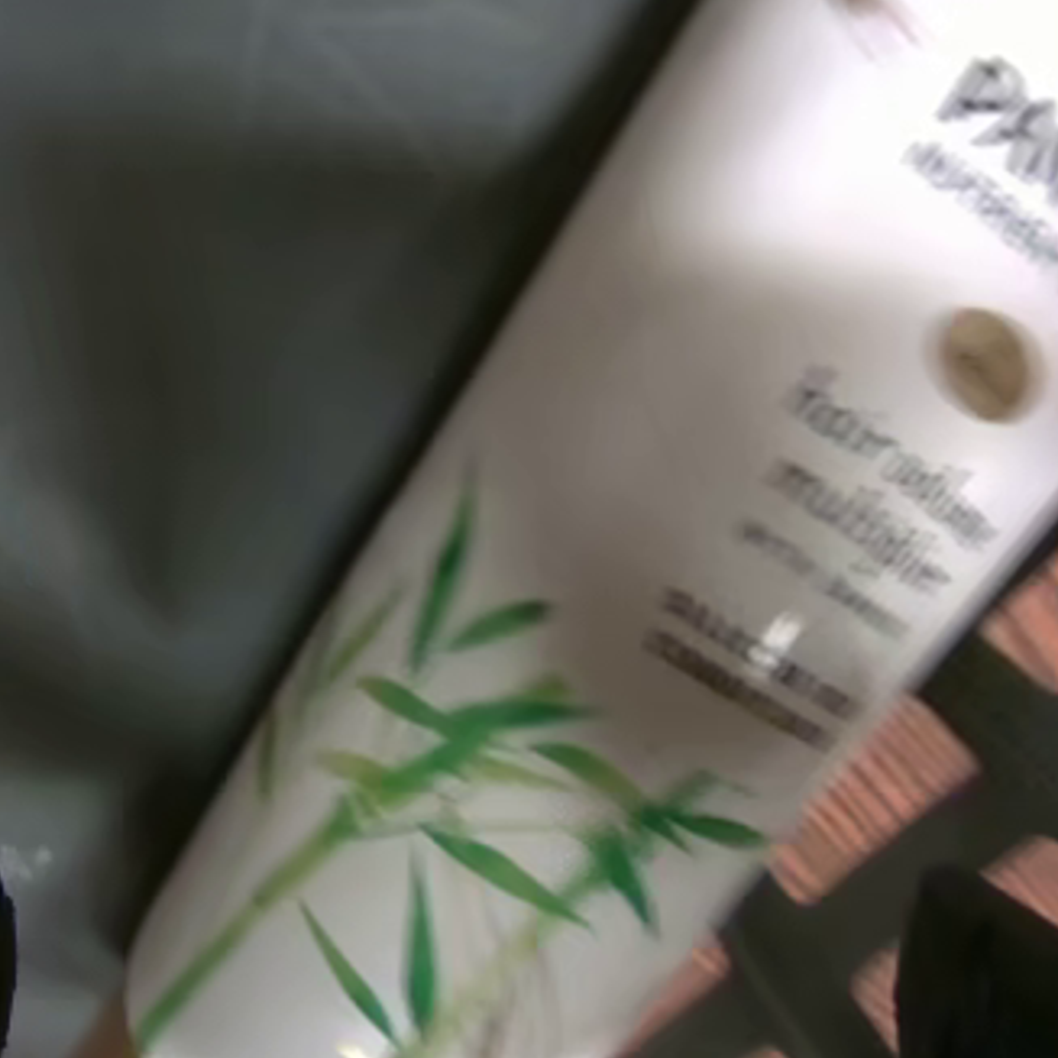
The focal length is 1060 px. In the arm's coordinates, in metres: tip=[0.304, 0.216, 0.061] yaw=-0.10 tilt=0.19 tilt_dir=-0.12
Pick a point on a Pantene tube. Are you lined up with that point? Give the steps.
Pantene tube: pixel (956, 179)
Where the gripper would land: (426, 919)
Offset right in the image ≈ 0.046 m
Offset up in the image ≈ 0.063 m
Image right, in the arm's axes = (cos(yaw), sin(yaw)) = (cos(-0.10), sin(-0.10)) = (0.995, -0.100)
Image up, in the arm's axes = (-sin(yaw), cos(yaw)) = (0.100, 0.995)
Move = offset right * image right + offset up * image up = 0.046 * (0.995, -0.100) + 0.063 * (0.100, 0.995) = (0.052, 0.058) m
Target = tip + move = (0.304, 0.216) + (0.052, 0.058) = (0.356, 0.274) m
Length of the move = sqrt(0.052^2 + 0.058^2) = 0.078 m
Lined up (within 0.02 m)? 0.078 >= 0.02, so no
